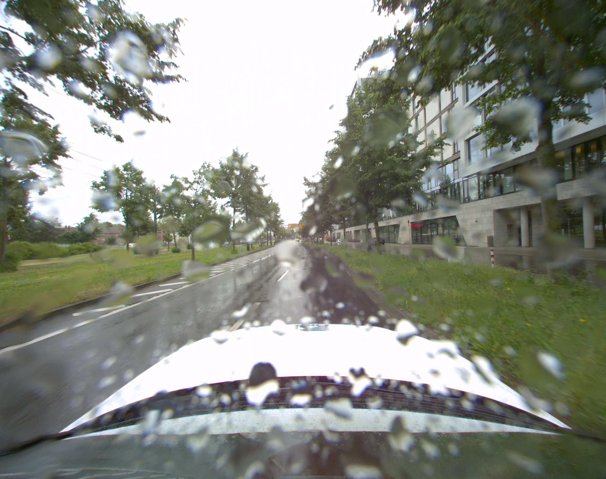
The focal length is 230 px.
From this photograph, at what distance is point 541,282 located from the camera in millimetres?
4734

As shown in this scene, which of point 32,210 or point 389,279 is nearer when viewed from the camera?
point 389,279

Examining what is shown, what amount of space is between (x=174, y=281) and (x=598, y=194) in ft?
82.0

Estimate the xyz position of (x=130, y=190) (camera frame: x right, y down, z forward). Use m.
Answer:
(-17.53, -4.64, 22.43)

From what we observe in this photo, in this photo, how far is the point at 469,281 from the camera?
20.3 ft

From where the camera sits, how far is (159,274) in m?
9.51

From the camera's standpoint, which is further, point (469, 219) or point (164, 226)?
point (164, 226)

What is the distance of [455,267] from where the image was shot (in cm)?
671

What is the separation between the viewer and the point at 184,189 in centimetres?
1370

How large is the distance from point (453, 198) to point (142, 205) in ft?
116

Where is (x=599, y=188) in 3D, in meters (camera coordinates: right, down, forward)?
(17.71, -2.99, 13.73)

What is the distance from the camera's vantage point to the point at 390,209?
13.3m

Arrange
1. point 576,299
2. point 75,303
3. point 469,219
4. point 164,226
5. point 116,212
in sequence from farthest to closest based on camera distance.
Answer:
point 164,226 → point 469,219 → point 116,212 → point 75,303 → point 576,299

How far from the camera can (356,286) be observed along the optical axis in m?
7.44

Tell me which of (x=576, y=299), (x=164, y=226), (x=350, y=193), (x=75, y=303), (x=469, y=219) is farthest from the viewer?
(x=164, y=226)

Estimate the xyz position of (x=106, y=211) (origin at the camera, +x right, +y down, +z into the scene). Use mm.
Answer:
(-19686, -2580, 22227)

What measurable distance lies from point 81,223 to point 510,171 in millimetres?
51950

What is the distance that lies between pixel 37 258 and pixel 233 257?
37.9m

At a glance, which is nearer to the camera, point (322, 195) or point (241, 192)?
point (241, 192)

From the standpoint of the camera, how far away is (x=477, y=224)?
2308cm

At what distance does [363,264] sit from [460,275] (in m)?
4.23

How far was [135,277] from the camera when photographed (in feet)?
31.1

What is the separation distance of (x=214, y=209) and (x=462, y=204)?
39430 millimetres
